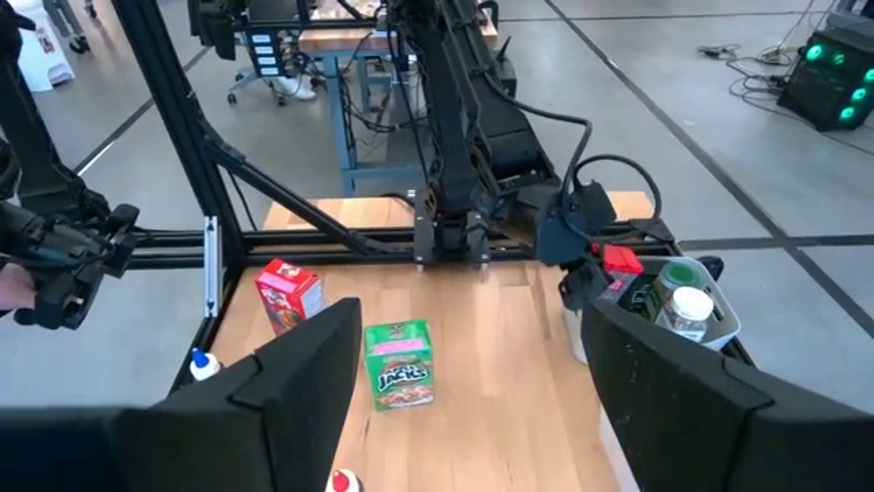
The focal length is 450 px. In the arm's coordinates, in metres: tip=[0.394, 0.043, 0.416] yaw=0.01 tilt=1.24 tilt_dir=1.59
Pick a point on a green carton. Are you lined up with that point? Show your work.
Green carton: pixel (399, 357)
Where the gripper would land if lowered vertically: below the image
Error right in the image ≈ -0.058 m
Error up in the image ≈ 0.221 m
Image right, in the arm's axes = (cos(yaw), sin(yaw)) = (cos(0.01), sin(0.01)) = (1.000, 0.010)
Image up, in the arm's axes = (-sin(yaw), cos(yaw)) = (-0.010, 1.000)
Move = error right × image right + error up × image up = -0.058 × (1.000, 0.010) + 0.221 × (-0.010, 1.000) = (-0.060, 0.220) m
New position = tip + move = (0.394, 0.043) + (-0.060, 0.220) = (0.334, 0.263) m
Distance to move = √((-0.060)² + 0.220²) = 0.228 m
Lined up (within 0.02 m)? 0.228 ≥ 0.02, so no
